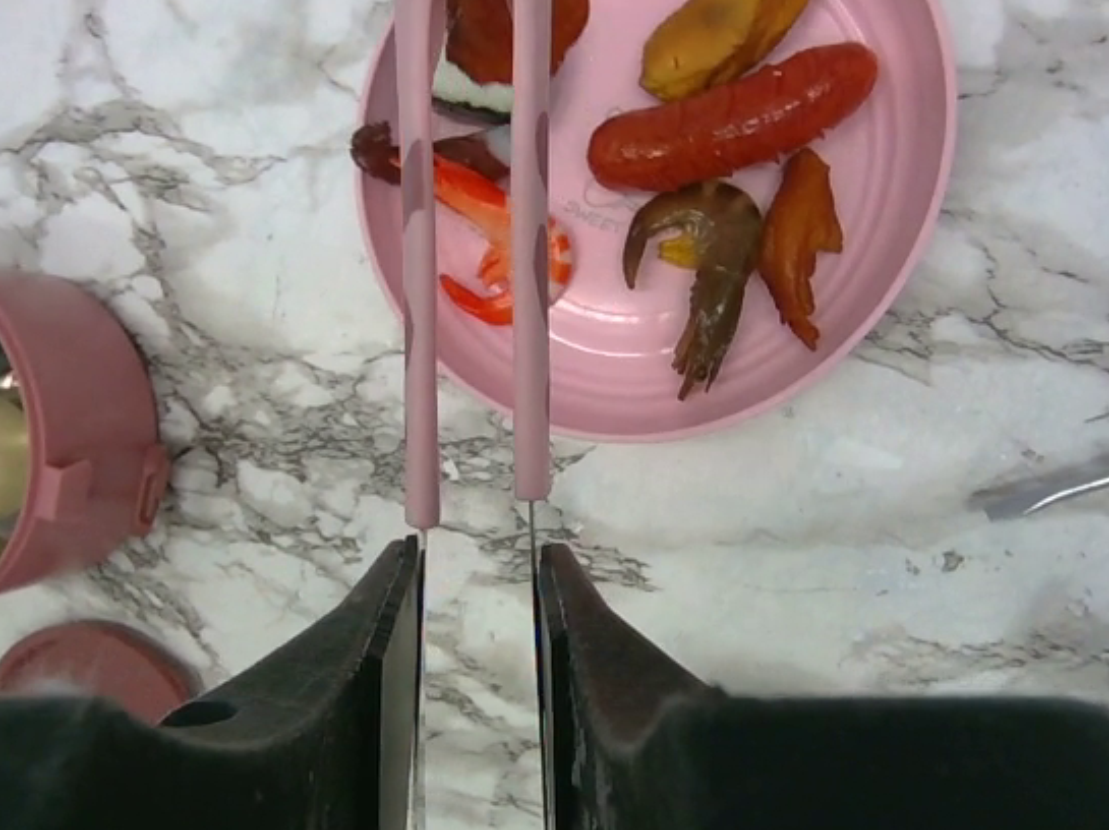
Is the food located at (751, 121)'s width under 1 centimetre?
no
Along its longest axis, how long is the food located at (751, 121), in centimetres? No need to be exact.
9 centimetres
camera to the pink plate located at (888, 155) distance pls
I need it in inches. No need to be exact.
10 inches
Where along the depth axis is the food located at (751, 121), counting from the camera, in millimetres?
254 millimetres
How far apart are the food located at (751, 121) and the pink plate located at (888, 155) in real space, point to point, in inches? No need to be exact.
2 inches
